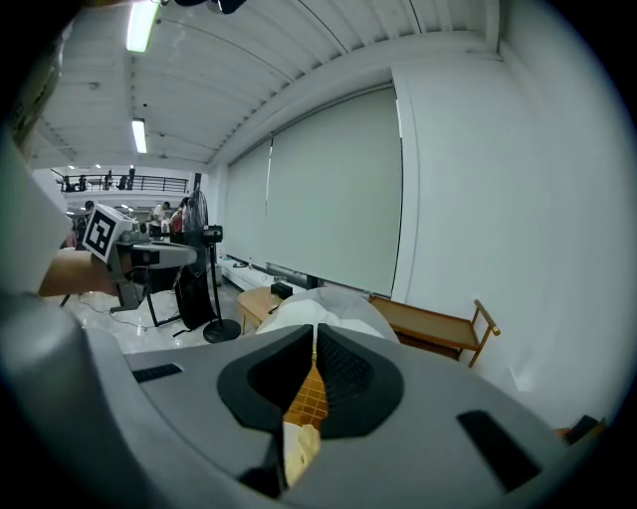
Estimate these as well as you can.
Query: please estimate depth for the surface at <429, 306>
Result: 0.78m or so.
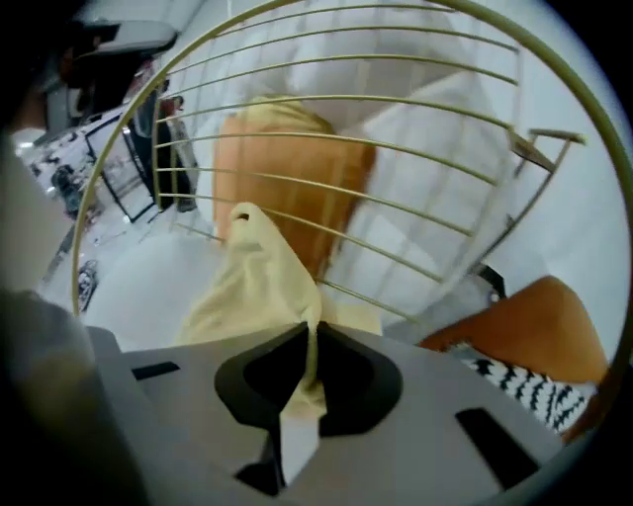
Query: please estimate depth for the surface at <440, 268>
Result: 0.21m or so.
